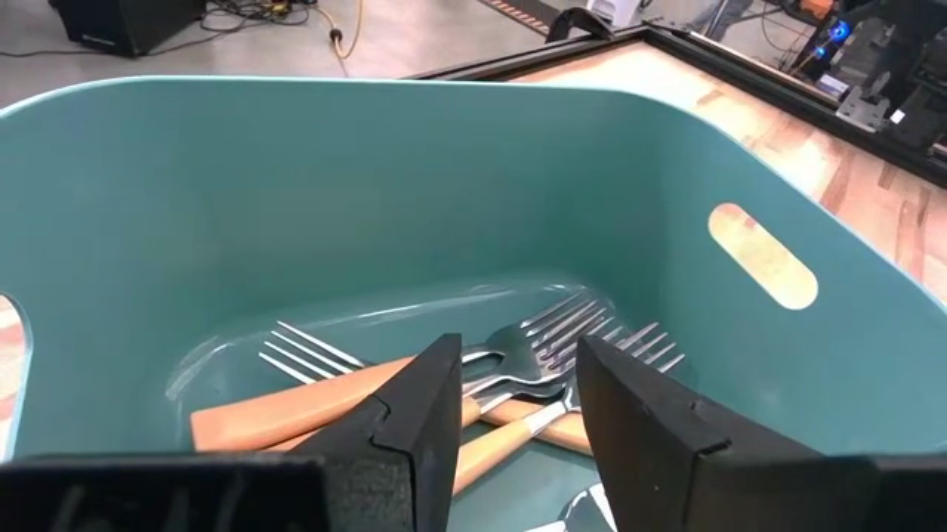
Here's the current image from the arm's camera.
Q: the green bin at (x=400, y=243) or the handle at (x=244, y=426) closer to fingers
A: handle
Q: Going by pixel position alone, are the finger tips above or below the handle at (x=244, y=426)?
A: above
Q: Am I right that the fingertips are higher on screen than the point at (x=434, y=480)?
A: yes
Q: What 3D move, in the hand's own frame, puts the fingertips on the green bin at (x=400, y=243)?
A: left 5.4 cm, down 2.3 cm, forward 16.3 cm
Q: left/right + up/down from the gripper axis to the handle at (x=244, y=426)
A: left 10.5 cm, down 7.1 cm
